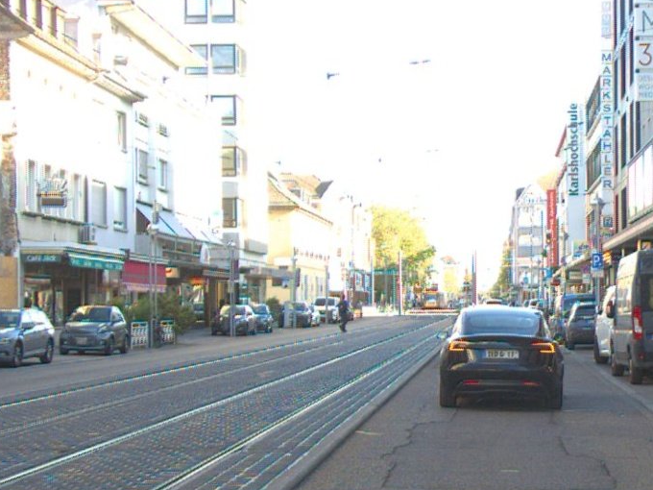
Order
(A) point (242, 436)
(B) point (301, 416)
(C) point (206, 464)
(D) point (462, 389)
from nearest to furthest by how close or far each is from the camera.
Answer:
1. (C) point (206, 464)
2. (A) point (242, 436)
3. (B) point (301, 416)
4. (D) point (462, 389)

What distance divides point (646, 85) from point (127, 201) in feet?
88.1

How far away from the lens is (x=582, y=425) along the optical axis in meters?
18.9

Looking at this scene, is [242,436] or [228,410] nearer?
[242,436]

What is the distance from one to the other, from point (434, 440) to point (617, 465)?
2.86 meters

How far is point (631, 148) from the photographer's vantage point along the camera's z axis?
70162 millimetres

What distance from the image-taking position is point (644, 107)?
66.1 meters

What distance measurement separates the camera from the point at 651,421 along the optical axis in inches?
779

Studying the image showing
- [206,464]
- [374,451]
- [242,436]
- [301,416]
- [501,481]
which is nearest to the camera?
[501,481]

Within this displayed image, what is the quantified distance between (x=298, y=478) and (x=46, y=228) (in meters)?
47.1

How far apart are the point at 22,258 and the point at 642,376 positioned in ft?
104

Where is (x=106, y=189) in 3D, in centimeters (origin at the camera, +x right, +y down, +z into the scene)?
(-929, -222, 6798)

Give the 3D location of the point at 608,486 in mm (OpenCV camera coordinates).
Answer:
(2314, 1897, 12565)

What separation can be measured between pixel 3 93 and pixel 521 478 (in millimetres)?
45079

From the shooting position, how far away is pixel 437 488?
1254cm

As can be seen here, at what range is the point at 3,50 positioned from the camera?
55968 millimetres

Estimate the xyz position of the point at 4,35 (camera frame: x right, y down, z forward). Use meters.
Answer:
(-11.05, -6.92, 55.97)

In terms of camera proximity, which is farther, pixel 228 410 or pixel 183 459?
pixel 228 410

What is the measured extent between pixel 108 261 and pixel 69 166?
3870 mm

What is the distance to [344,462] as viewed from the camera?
14.6m

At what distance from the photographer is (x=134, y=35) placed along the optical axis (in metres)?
80.2

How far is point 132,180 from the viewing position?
2851 inches

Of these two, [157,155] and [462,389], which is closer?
[462,389]
